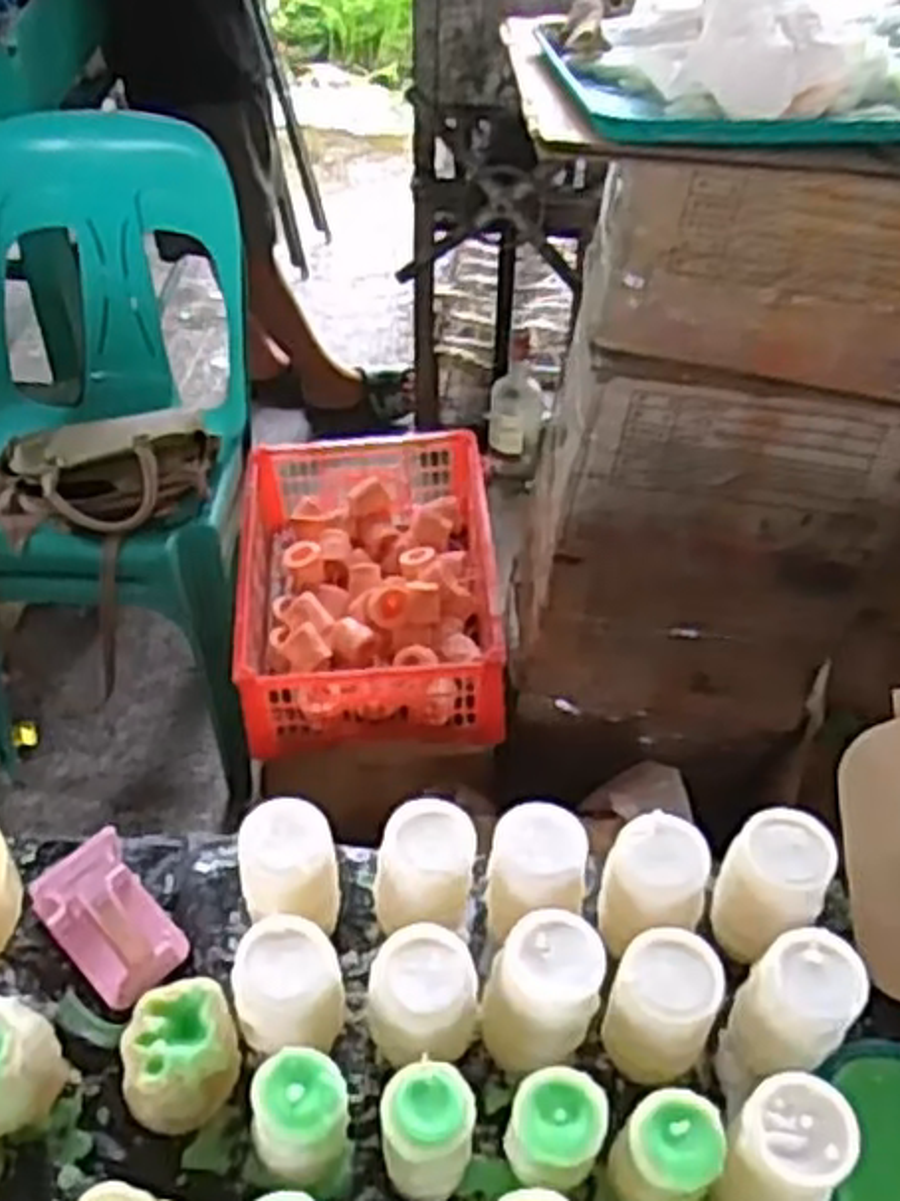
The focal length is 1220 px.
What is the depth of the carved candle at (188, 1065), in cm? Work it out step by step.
Edges: (180, 979), (180, 1136)
Actual size ≈ 9.6 cm
Size in pixels = 1136 - 979 = 157 px
Depth = focal length * actual size / size in pixels = 1220 * 9.6 / 157 = 74.6 cm
